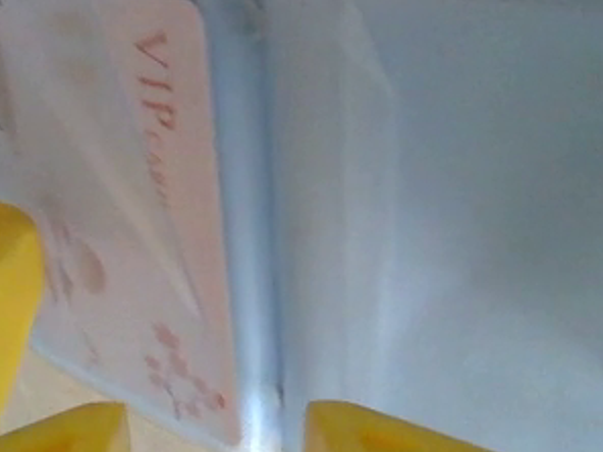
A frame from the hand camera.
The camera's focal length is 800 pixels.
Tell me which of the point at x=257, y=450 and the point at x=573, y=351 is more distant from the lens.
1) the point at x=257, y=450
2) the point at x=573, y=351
1) the point at x=257, y=450
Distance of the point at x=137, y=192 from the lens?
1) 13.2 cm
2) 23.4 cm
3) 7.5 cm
1) 13.2 cm
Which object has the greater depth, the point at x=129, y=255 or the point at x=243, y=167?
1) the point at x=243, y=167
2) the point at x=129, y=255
2) the point at x=129, y=255
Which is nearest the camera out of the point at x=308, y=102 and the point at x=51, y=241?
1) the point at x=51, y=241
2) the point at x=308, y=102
2) the point at x=308, y=102
